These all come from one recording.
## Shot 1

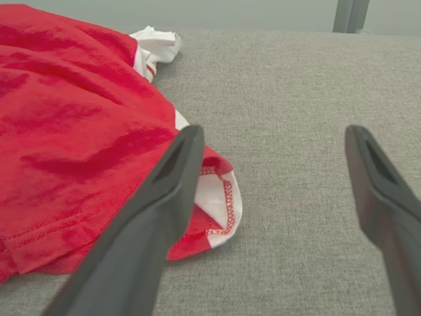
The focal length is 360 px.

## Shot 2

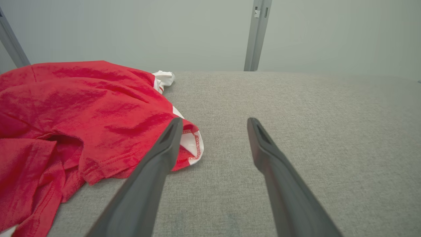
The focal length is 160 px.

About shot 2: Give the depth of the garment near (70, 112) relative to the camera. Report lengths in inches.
7.3 inches
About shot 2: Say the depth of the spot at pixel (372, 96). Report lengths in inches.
13.2 inches
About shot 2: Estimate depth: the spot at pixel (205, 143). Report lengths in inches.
8.7 inches
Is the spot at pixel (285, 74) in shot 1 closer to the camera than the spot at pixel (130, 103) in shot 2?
No
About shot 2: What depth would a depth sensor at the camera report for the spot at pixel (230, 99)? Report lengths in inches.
12.0 inches
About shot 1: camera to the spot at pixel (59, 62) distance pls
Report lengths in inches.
8.9 inches
